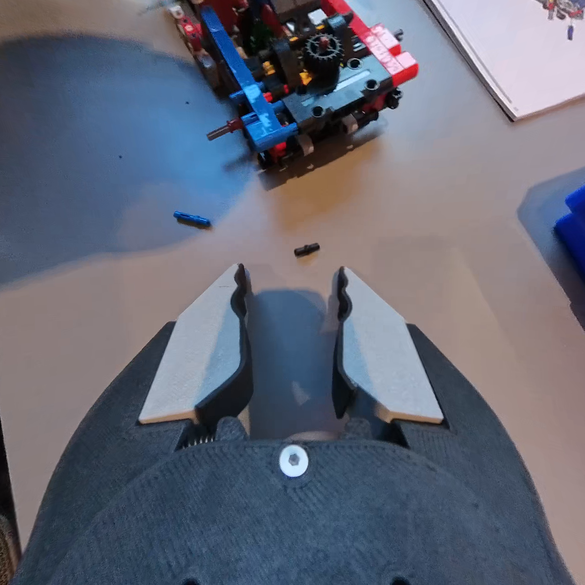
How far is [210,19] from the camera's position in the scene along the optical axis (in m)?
0.14

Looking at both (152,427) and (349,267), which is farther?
(349,267)

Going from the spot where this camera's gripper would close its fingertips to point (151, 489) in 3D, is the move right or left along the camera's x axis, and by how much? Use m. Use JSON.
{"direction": "left", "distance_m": 0.026}

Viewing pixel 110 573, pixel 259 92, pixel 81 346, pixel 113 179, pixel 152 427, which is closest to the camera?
pixel 110 573

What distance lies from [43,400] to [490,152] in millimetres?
326

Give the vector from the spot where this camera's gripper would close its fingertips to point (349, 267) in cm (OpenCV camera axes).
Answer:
(3.6, -0.2, 0.3)

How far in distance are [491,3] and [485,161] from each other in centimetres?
14.4

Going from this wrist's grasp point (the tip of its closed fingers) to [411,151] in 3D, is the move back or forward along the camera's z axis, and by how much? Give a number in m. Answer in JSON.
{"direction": "forward", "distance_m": 0.020}

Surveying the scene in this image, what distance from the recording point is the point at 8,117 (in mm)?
190

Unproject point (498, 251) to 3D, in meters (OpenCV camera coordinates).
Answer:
(0.129, -0.026, 0.154)

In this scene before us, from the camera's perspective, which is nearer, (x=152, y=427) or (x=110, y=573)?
(x=110, y=573)

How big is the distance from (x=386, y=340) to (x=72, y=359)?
0.587 feet

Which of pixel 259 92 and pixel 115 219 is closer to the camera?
pixel 259 92

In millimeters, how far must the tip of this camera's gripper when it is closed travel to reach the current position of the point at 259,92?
95

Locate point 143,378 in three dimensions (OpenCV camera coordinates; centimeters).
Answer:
(-4.3, 2.5, 7.1)

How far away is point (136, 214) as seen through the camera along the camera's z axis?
0.552 feet

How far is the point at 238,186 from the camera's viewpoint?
0.17 meters

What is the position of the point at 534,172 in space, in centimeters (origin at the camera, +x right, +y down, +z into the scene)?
(16.3, -8.1, 16.6)

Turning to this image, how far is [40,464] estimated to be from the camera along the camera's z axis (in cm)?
13.6

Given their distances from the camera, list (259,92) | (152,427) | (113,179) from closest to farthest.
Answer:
(152,427)
(259,92)
(113,179)

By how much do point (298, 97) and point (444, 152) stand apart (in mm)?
112

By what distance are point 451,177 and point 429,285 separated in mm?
79

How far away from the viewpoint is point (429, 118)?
17.8cm

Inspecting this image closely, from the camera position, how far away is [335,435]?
13.5 centimetres

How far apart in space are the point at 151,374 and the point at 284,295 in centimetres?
9.1

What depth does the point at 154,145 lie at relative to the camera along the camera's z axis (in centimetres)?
18.0

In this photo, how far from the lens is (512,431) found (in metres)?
0.13
